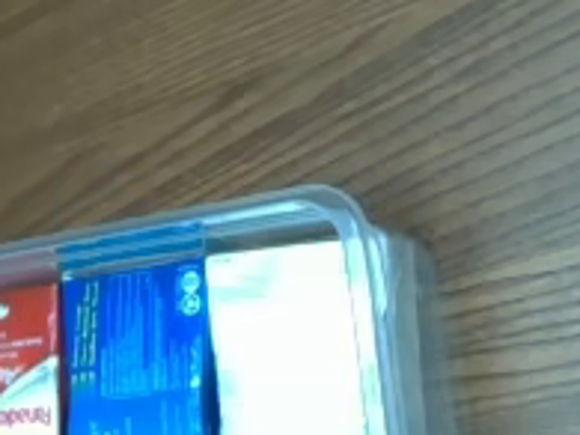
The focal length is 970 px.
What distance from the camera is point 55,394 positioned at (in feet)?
1.500

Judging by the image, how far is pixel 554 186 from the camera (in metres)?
0.387

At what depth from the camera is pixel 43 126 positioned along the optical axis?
1.719ft

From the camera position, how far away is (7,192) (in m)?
0.532

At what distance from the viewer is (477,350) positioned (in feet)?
1.308

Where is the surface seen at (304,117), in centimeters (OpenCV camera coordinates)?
(0.7, -4.7, 44.6)

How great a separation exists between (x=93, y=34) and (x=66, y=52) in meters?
0.020

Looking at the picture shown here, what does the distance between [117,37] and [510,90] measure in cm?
21.5

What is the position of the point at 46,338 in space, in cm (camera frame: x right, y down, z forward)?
(-11.3, 5.5, 46.5)

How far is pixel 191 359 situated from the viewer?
0.419 meters

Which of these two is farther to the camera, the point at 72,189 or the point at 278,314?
the point at 72,189

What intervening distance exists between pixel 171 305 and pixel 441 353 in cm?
11.8

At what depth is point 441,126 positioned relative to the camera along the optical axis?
412mm

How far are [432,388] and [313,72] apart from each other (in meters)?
0.152

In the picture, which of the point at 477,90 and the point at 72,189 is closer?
the point at 477,90

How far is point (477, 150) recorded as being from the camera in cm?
40.3

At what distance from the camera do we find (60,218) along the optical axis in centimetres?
51.3

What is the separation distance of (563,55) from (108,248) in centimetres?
20.5

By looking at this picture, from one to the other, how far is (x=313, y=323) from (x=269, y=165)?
9.7 cm

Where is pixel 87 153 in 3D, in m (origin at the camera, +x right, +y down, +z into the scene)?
(-0.105, -0.034, 0.507)
